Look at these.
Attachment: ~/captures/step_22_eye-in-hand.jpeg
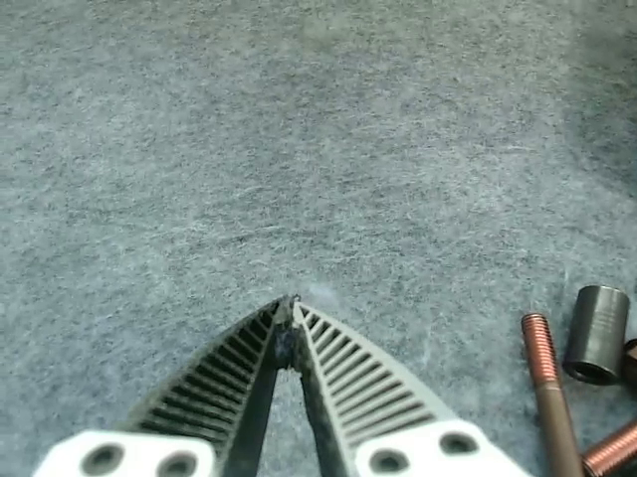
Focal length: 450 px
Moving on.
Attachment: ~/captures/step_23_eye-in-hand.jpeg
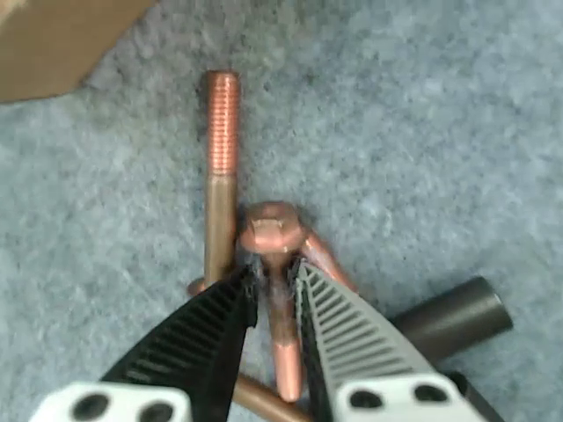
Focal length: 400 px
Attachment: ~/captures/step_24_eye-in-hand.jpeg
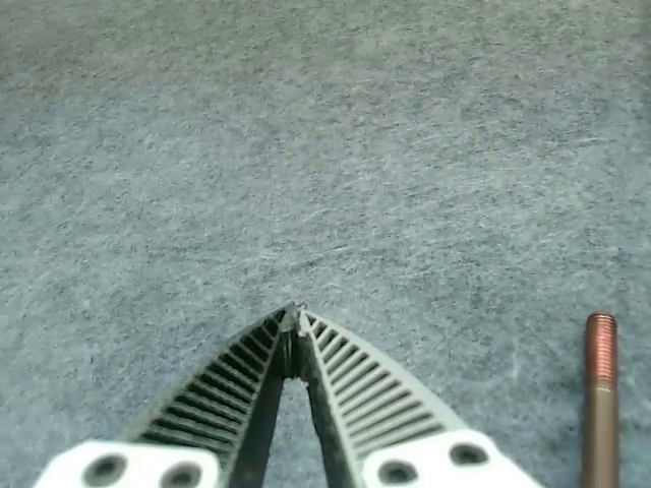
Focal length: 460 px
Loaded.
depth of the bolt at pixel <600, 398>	15.1 centimetres.
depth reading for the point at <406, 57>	28.0 centimetres.
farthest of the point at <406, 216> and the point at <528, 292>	The point at <406, 216>.
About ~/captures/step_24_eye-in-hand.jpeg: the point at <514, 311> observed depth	18.1 centimetres.
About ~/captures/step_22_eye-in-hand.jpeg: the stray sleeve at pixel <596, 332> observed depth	16.4 centimetres.
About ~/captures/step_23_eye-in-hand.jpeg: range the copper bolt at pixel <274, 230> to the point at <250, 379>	6.8 centimetres.
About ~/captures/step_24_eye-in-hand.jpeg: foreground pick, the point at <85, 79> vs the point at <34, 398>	The point at <34, 398>.
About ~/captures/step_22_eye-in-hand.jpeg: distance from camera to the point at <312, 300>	18.9 centimetres.
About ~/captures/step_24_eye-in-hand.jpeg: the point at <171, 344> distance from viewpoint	20.5 centimetres.
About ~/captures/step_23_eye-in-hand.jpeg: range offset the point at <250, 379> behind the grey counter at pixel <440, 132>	3.2 centimetres.
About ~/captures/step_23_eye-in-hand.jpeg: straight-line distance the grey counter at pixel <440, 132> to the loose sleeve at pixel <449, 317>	5.6 centimetres.
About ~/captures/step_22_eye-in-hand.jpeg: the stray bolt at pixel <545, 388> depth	16.1 centimetres.
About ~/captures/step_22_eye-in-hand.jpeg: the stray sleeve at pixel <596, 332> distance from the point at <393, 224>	9.0 centimetres.
